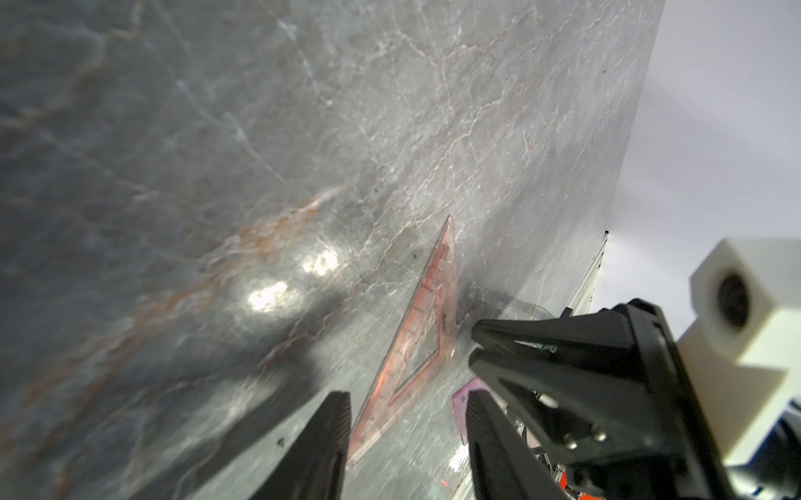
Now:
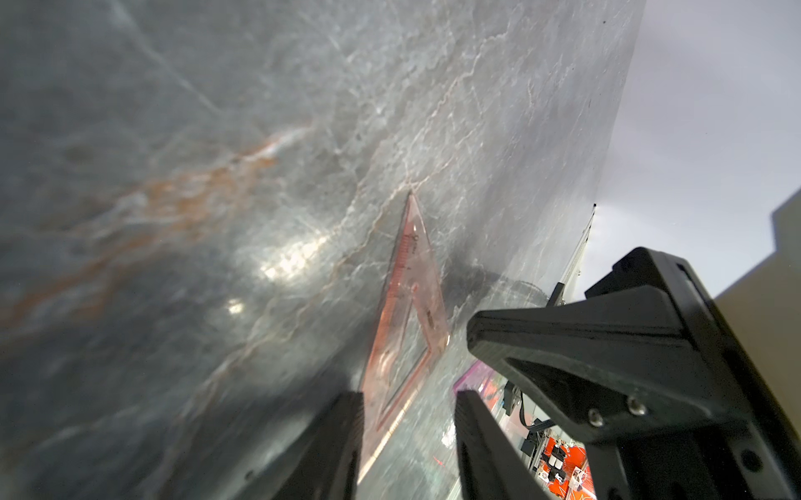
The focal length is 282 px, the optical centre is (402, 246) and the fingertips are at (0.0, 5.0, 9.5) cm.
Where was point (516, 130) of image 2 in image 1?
[513, 172]
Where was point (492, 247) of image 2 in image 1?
[490, 272]
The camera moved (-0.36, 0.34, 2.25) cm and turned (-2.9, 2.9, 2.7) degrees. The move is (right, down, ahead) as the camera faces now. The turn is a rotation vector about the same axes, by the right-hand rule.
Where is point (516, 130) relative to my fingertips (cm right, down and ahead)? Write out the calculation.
In image 1: (513, 172)
Lens distortion: small
Without the rotation = (513, 172) rotated by (2.9, -2.9, -2.7) degrees = (494, 153)
Disparity in y = 153 - 130 = 23 px
Pixels from centre = 153 - 246 = -93 px
Depth = (focal length * move down - pixels from centre * move ahead) / disparity = (282 * 0.34 - (-93) * 2.25) / 23 = (95.88 - (-209.25)) / 23 = 305.13 / 23 = 13.3 cm
Right of the camera: about 5.4 cm
Down from the camera: about -5.2 cm
Offset = (right, down, depth) - fingertips = (5.4, -5.2, 13.3) - (0.0, 5.0, 9.5) = (5.4, -10.2, 3.8) cm
Between the fingers? no
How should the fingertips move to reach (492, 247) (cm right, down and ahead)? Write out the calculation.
In image 1: (490, 272)
Lens distortion: small
Without the rotation = (490, 272) rotated by (2.9, -2.9, -2.7) degrees = (475, 254)
Disparity in x = 475 - 492 = -17 px
Pixels from centre = 475 - 402 = 73 px
Depth = (focal length * move right - pixels from centre * move ahead) / disparity = (282 * (-0.36) - 73 * 2.25) / (-17) = (-101.52 - 164.25) / (-17) = -265.77 / (-17) = 15.6 cm
Right of the camera = (x - centre x) * depth / focal length = (492 - 402) * 15.6 / 282 = 5.0 cm
Down from the camera = (y - centre y) * depth / focal length = (247 - 246) * 15.6 / 282 = 0.1 cm
Offset = (right, down, depth) - fingertips = (5.0, 0.1, 15.6) - (0.0, 5.0, 9.5) = (5.0, -4.9, 6.1) cm
Between the fingers? no
